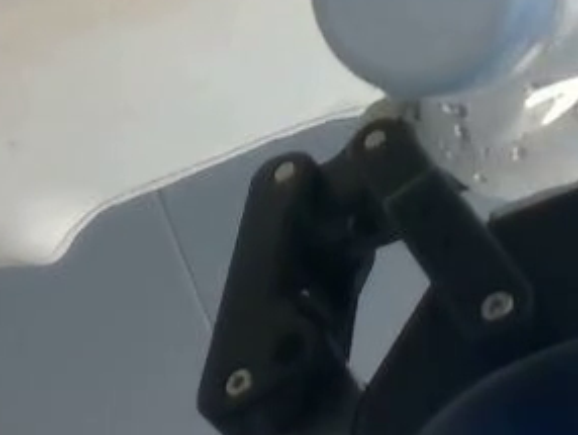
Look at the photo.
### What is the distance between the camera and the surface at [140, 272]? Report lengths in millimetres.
roughly 1262 millimetres

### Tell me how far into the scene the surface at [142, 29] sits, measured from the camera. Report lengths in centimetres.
roughly 30.1 centimetres

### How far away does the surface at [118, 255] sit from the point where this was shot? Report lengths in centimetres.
roughly 126.1 centimetres

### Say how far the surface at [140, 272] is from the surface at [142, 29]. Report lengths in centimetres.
roughly 97.2 centimetres

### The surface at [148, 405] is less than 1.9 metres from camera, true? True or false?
true

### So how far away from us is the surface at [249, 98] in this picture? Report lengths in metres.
roughly 0.496 metres

